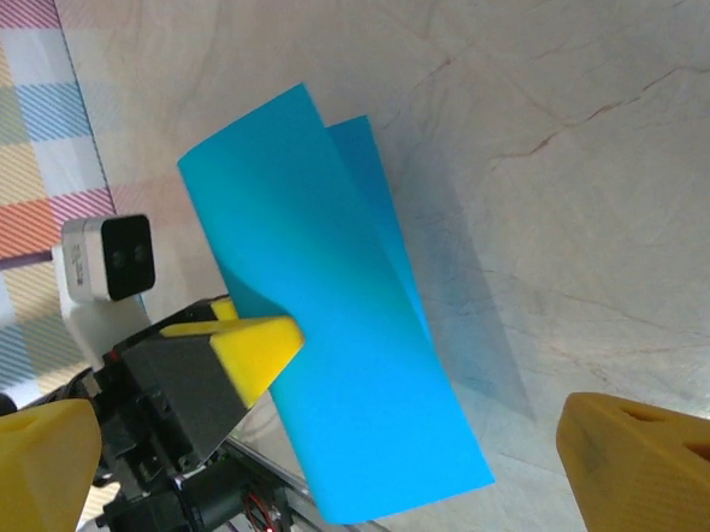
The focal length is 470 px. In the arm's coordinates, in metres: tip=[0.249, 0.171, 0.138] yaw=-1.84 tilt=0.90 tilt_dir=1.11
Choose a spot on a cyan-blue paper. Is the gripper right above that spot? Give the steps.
Cyan-blue paper: pixel (289, 191)
Going straight down, the gripper lands at: (606, 270)
Gap right in the image ≈ -0.105 m
Gap up in the image ≈ 0.022 m
Image right, in the arm's axes = (cos(yaw), sin(yaw)) = (cos(-1.84), sin(-1.84)) = (-0.266, -0.964)
Image up, in the arm's axes = (-sin(yaw), cos(yaw)) = (0.964, -0.266)
Move = gap right · image right + gap up · image up = -0.105 · (-0.266, -0.964) + 0.022 · (0.964, -0.266) = (0.049, 0.095) m
Target = tip + move = (0.249, 0.171) + (0.049, 0.095) = (0.298, 0.266) m
Length of the move = √(0.049² + 0.095²) = 0.107 m
Lined up (within 0.02 m)? 0.107 ≥ 0.02, so no
